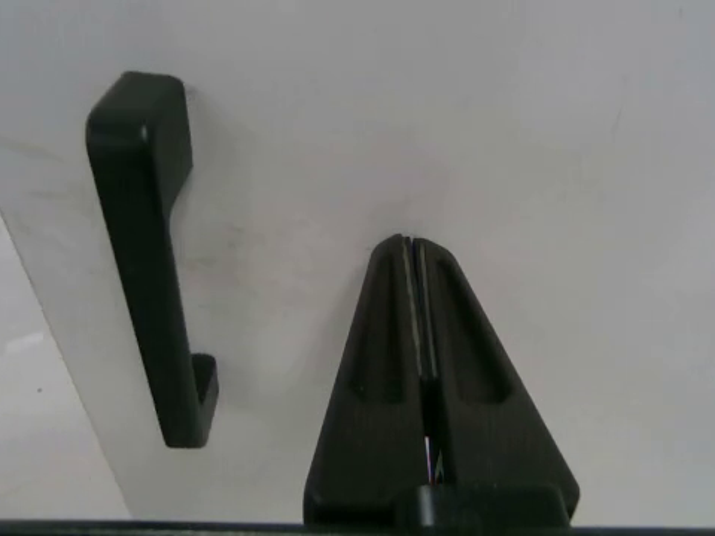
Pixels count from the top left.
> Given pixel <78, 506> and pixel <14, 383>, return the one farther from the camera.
Pixel <14, 383>.
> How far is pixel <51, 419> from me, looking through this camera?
79.8 cm.
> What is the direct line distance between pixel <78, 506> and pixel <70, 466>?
7.2 cm.
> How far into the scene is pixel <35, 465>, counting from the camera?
73.5 cm.
